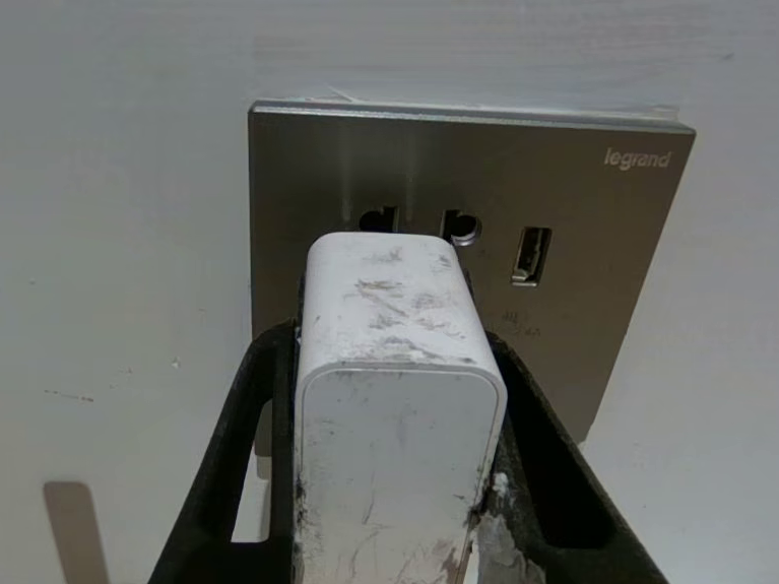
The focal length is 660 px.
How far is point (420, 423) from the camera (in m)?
0.098
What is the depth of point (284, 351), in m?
0.121
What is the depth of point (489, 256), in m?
0.141
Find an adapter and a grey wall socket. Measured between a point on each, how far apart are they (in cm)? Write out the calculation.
Adapter: at (398, 427), depth: about 9.8 cm
Grey wall socket: at (565, 304), depth: about 14.7 cm
Gap in the image plane: about 4.9 cm
Depth gap = 14.7 - 9.8 = 4.9 cm
Straight-line distance = sqrt(gap in the image plane^2 + depth gap^2) = sqrt(4.9^2 + 4.9^2) = 6.9 cm
